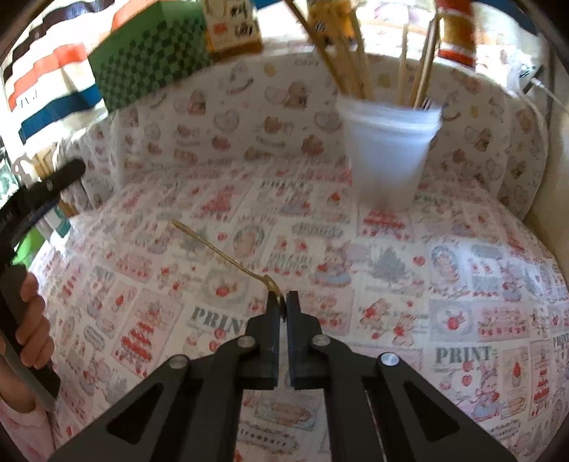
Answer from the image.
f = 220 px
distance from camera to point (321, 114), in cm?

24 centimeters

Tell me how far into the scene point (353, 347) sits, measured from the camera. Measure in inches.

5 inches

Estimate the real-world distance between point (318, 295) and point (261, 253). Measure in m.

0.06 meters

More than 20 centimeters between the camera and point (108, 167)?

yes

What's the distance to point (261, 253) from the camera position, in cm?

18 centimeters

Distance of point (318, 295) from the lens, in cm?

15 centimeters

